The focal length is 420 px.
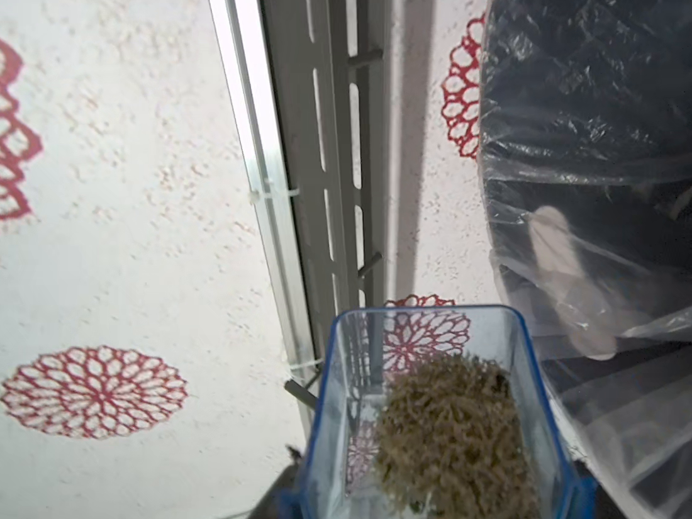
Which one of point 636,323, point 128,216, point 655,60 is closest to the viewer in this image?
point 636,323

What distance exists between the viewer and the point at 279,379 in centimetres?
60.3

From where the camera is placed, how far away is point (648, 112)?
0.624 feet

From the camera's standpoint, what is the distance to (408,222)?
473 mm

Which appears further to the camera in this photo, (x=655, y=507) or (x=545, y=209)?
(x=545, y=209)

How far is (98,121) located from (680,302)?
392 millimetres

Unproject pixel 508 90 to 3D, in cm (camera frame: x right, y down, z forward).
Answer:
(8.3, -8.0, 20.1)

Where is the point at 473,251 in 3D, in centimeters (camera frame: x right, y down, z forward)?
(16.5, -1.0, 51.9)

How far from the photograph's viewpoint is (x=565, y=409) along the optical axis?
166 millimetres

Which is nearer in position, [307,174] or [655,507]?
[655,507]

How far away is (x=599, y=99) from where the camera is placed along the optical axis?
194 mm

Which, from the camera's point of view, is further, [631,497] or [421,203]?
[421,203]

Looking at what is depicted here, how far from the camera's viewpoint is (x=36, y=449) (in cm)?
59.9

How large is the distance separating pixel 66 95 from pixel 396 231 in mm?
295

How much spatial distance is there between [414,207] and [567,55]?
27.6 centimetres

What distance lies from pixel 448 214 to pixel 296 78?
9.33 inches

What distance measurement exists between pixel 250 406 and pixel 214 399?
0.169ft

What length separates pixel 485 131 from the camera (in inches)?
8.30

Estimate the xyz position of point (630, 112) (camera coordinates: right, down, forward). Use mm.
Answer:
(147, -71, 192)

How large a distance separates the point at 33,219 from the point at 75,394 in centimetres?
22.9

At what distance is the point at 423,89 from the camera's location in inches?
14.77

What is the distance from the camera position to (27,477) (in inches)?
24.86

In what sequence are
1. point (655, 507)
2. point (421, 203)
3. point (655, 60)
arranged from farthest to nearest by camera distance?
point (421, 203), point (655, 60), point (655, 507)
